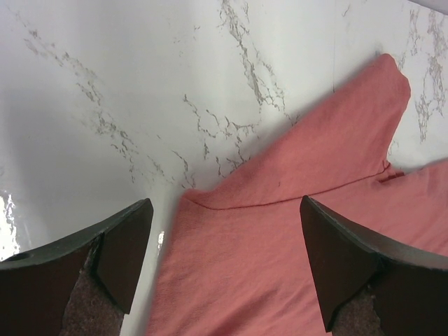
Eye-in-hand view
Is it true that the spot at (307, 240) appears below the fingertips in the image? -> yes
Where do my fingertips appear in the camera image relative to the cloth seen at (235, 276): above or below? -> above
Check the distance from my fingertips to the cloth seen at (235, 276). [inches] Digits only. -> 3.0
